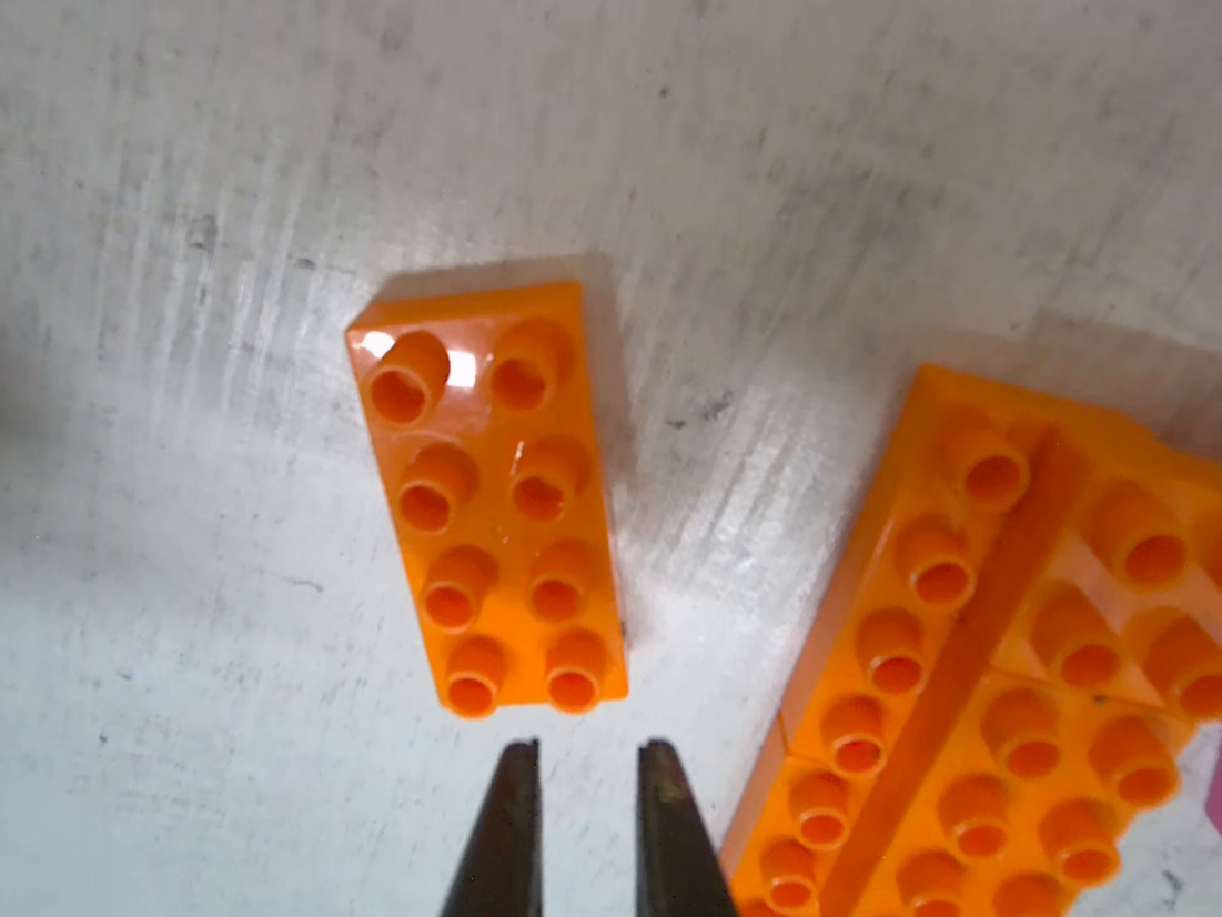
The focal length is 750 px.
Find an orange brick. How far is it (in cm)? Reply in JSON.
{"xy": [473, 366], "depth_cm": 9.9}
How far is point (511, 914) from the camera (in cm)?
7.1
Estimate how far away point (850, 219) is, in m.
0.102
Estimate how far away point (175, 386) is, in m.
0.114
